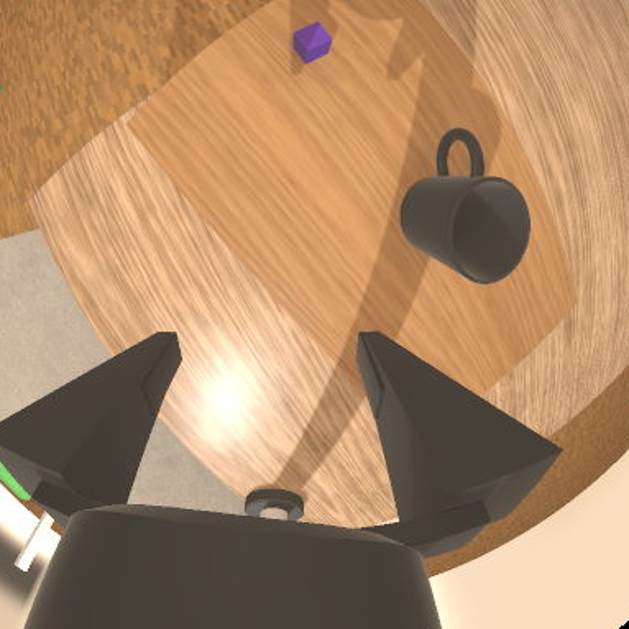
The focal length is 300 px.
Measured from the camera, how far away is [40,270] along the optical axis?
0.327m

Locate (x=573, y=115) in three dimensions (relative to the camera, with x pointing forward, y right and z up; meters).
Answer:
(0.212, 0.322, 0.214)

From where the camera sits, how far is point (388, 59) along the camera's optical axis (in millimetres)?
191

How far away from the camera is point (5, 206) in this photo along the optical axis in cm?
75.2

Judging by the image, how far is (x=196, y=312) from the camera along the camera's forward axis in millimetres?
278

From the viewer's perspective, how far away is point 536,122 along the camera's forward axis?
218 millimetres

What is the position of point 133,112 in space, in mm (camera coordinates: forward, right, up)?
(194, -163, 175)

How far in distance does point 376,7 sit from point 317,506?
64.4 centimetres

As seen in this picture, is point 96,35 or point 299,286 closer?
point 299,286

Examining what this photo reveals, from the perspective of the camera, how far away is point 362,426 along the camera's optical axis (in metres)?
0.354

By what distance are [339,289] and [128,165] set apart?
228 mm

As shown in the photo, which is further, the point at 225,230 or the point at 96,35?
the point at 96,35

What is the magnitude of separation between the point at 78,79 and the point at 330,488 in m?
1.389

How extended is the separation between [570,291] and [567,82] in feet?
0.867

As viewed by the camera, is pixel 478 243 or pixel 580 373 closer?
pixel 478 243

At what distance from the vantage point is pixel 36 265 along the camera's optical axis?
1.057 ft

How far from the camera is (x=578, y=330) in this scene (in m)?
0.337
